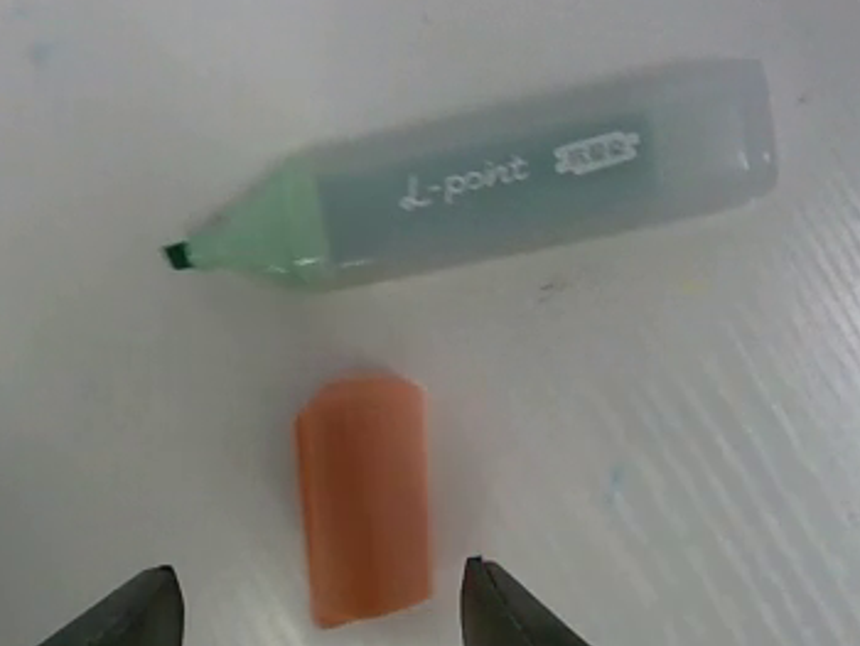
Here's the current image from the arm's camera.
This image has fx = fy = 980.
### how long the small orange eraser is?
0.041 m

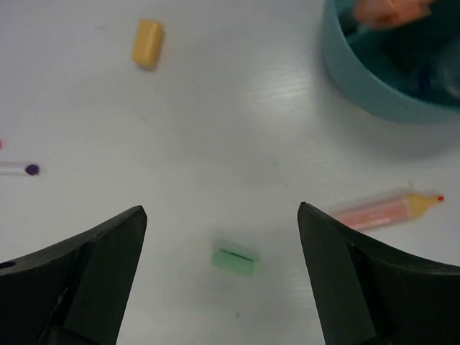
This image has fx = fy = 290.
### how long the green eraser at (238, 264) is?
0.039 m

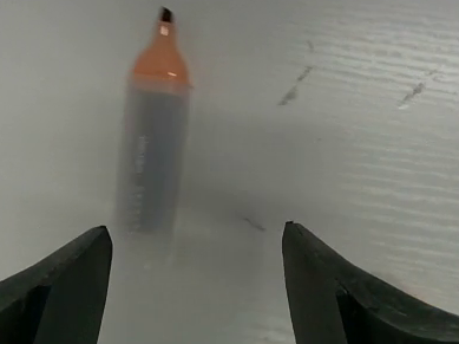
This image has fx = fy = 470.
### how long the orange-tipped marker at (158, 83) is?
0.086 m

